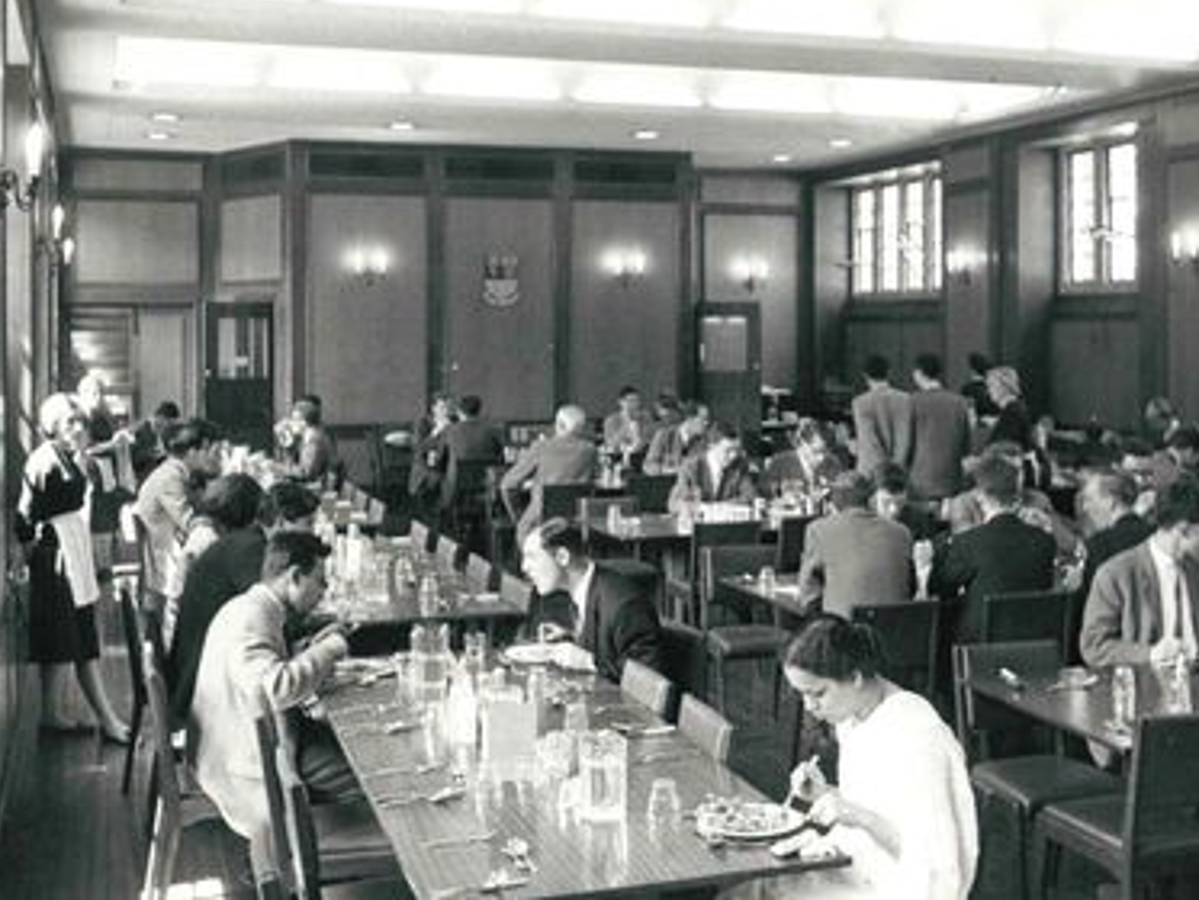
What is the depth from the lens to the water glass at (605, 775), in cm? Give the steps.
Edge pixels: (602, 729), (602, 822)
True size parallel to the image plane ~ 21.5 cm
Size in the image = 822 - 729 = 93 px
Focal length ~ 1550 px
Distance from the camera = focal length * true size / size in the image = 1550 * 21.5 / 93 = 358.3 cm
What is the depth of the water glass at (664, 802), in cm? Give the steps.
Edge pixels: (663, 777), (663, 826)
True size parallel to the image plane ~ 11.3 cm
Size in the image = 826 - 777 = 49 px
Distance from the camera = focal length * true size / size in the image = 1550 * 11.3 / 49 = 357.4 cm
